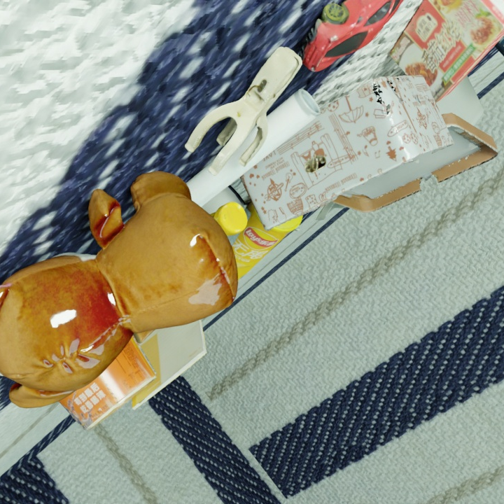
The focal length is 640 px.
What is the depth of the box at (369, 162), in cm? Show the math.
Edges: (250, 198), (477, 99)
Actual span ≈ 26.2 cm
Span in the image = sqrt((477 - 250)^2 + (198 - 99)^2) = 248 px
Distance from the camera = focal length * actual span / span in the image = 640 * 26.2 / 248 = 67.6 cm
